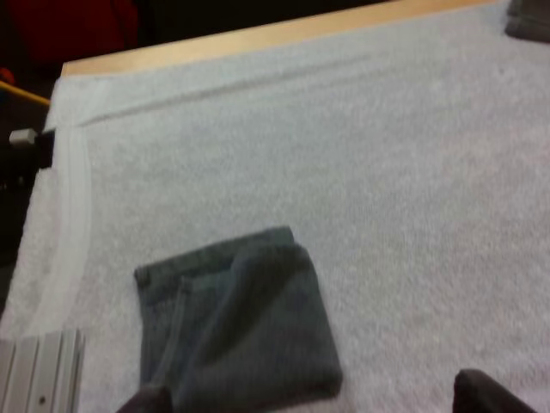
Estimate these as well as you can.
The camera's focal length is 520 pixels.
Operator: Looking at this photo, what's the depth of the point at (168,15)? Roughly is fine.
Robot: ~117 centimeters.
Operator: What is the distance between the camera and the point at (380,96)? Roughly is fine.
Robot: ~55 centimeters.
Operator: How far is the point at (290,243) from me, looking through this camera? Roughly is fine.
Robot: ~44 centimeters.
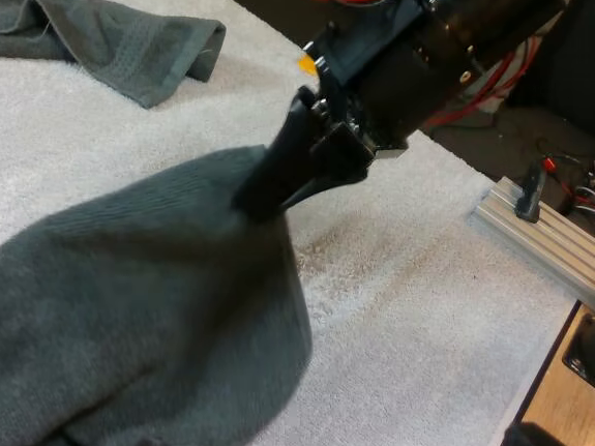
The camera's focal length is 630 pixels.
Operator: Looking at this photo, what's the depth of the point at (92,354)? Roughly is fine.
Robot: ~34 centimeters.
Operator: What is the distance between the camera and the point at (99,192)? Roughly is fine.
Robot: ~44 centimeters.
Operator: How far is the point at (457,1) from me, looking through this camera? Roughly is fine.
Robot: ~28 centimeters.
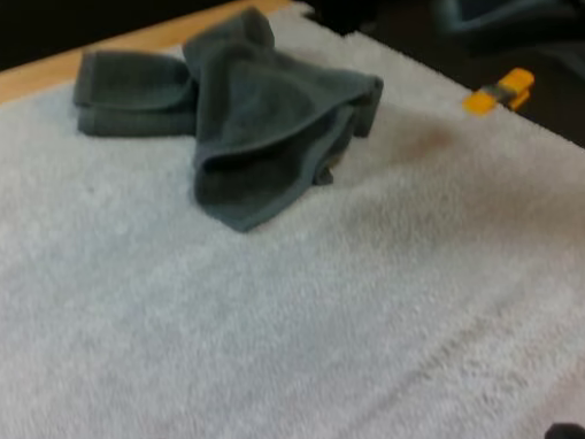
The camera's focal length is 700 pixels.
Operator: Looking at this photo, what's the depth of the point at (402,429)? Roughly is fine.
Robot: ~39 centimeters.
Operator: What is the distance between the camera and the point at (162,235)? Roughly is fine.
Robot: ~48 centimeters.
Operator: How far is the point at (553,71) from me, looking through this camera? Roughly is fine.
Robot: ~117 centimeters.
